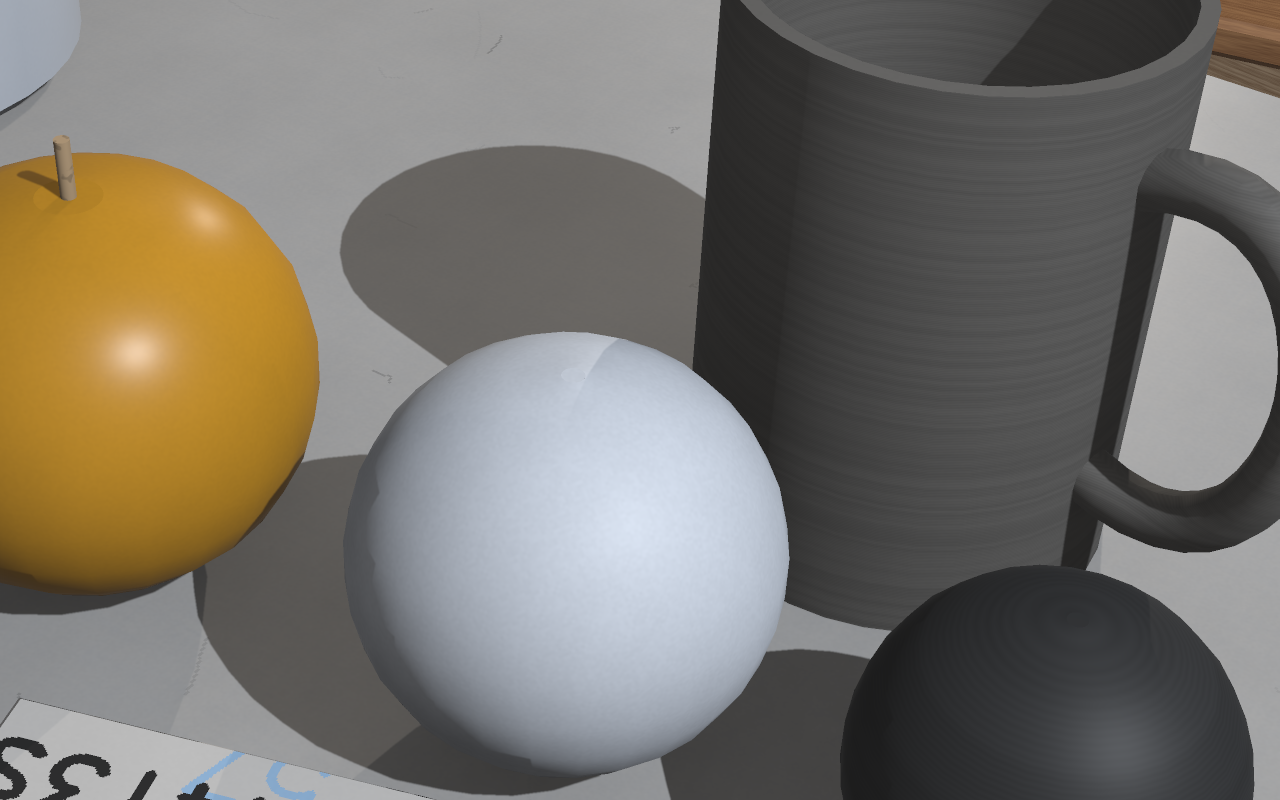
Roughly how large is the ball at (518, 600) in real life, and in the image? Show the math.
Physical size ≈ 6.4 cm
Edge pixels: (409, 710), (722, 397)
Size in pixels = √((722 - 409)² + (710 - 397)²) = 443 px
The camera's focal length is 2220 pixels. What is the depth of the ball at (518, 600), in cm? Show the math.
Distance from the camera = focal length × physical size / size in pixels = 2220 × 6.4 / 443 = 32.1 cm
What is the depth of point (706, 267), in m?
0.366
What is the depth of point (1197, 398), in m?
0.428
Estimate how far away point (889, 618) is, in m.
0.371
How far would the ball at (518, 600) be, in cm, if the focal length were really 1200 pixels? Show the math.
Distance from the camera = focal length × physical size / size in pixels = 1200 × 6.4 / 443 = 17.3 cm
